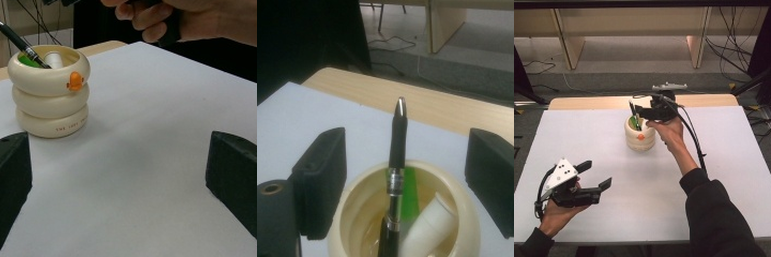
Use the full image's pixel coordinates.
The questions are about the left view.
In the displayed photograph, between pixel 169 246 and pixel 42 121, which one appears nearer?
pixel 169 246

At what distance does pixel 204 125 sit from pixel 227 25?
0.576ft

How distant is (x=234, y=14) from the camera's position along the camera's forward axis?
0.241 meters

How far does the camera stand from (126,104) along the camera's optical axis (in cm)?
41.2

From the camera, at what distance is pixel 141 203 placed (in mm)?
254

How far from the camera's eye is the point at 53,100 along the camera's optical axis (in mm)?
275

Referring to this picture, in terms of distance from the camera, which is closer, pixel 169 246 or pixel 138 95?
pixel 169 246

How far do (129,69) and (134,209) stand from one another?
0.358 m

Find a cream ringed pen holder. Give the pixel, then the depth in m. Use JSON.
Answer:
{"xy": [52, 100], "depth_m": 0.275}

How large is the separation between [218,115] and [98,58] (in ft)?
0.988

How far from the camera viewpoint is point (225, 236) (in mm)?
240

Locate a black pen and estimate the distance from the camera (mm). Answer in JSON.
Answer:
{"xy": [19, 41], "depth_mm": 286}

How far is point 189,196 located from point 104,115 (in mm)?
177

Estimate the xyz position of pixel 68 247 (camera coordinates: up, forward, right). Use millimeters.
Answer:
(-105, 204, -53)

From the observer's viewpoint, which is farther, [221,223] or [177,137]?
[177,137]

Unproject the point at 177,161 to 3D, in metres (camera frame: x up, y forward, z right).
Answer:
(-0.042, 0.317, 0.063)

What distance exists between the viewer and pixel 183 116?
16.00 inches

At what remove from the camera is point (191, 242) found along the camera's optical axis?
0.230 m

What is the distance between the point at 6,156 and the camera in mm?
74
